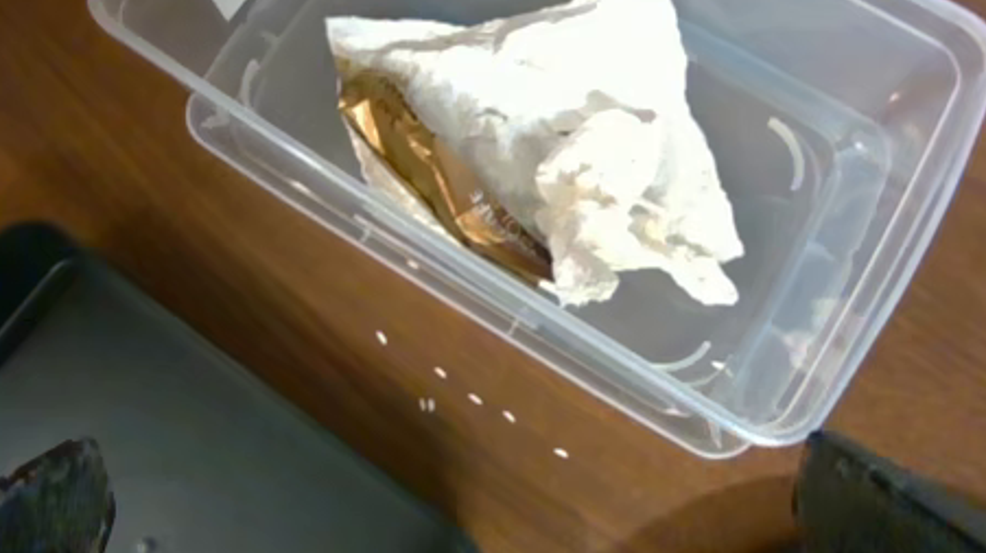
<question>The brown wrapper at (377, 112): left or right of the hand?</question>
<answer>left</answer>
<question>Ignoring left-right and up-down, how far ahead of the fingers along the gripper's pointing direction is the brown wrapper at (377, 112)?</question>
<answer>0.261 metres</answer>
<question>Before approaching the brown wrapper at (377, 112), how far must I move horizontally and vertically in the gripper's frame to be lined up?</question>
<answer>0.039 metres left, 0.031 metres down</answer>
